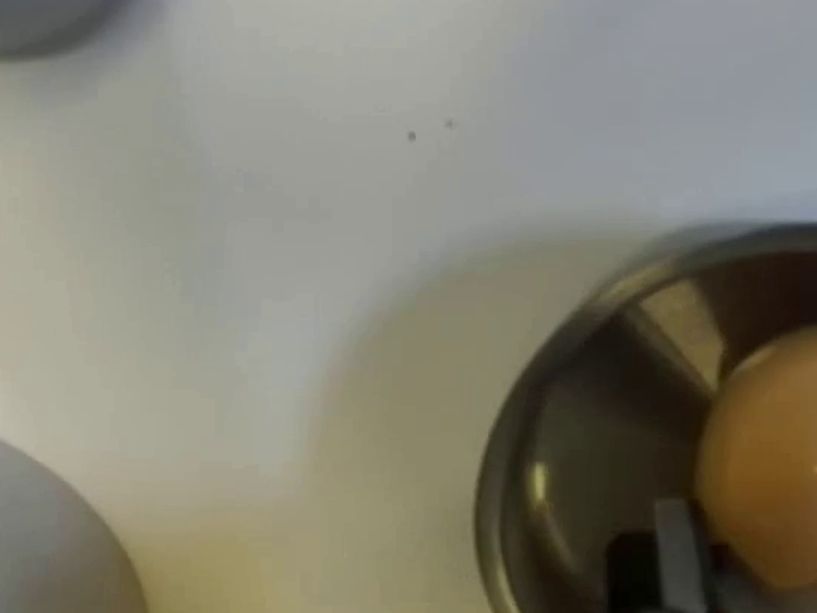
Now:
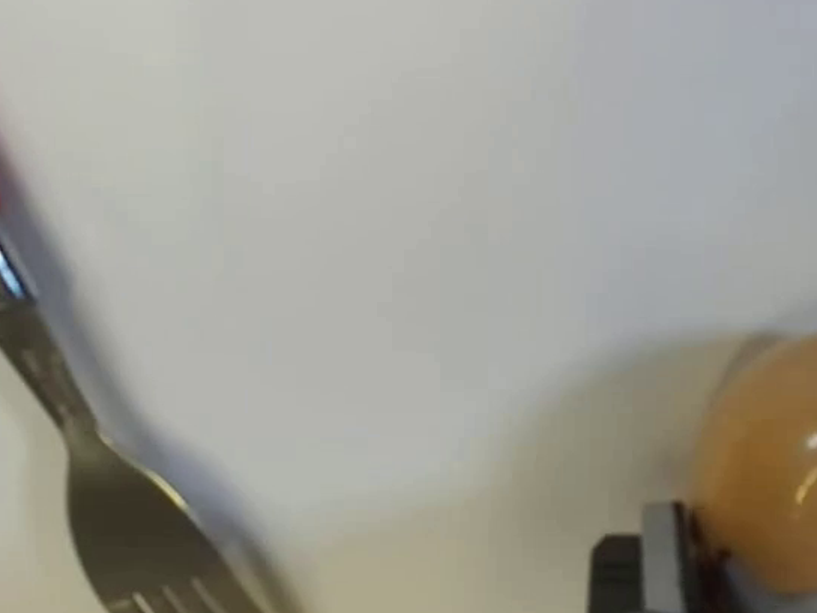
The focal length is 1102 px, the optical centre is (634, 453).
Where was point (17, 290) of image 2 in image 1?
out of view
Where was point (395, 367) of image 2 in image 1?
out of view
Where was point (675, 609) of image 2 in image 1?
on the gripper
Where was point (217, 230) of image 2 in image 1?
out of view
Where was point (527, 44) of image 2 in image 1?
out of view
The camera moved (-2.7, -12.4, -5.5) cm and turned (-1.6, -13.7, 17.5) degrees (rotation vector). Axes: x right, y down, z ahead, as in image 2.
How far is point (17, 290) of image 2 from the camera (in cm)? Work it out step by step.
In image 1: out of view, so can't triangulate
Estimated depth ≈ 17.0 cm
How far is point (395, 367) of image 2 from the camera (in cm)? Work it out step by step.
In image 1: out of view, so can't triangulate
Estimated depth ≈ 18.0 cm
